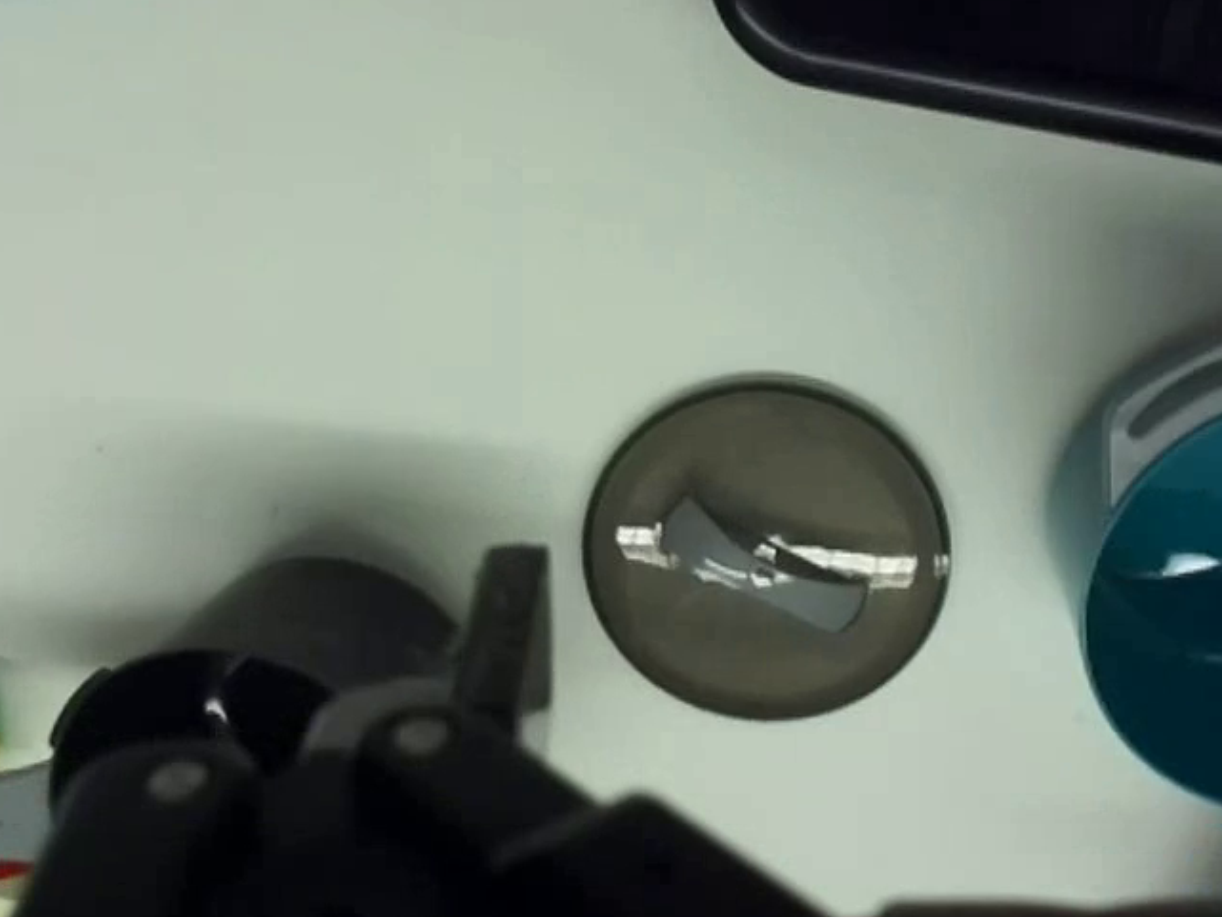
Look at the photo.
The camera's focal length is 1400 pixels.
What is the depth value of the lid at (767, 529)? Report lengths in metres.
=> 0.434 m
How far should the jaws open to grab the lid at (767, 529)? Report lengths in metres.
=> 0.111 m
